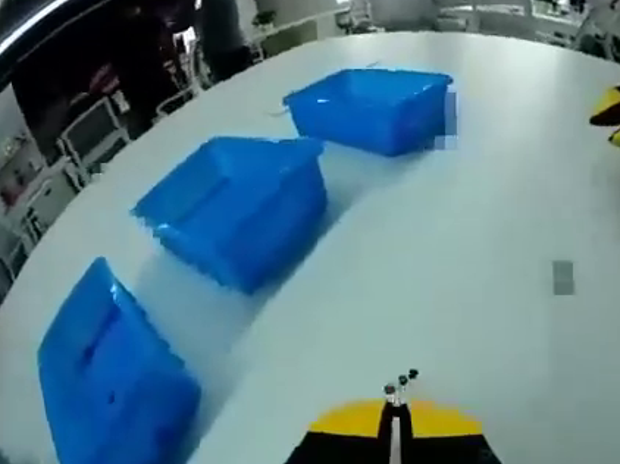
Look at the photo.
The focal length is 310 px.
depth of the white table at (513, 323)
A) 6 inches B) 11 inches
A
Find the distance between the point at (226, 291) and the camera.
A) 2 inches B) 5 inches C) 9 inches D) 1 inch
C
Work out how far the resistor at (403, 382) is from the camera's viewpoint.
A) 4 inches B) 6 inches C) 2 inches
B
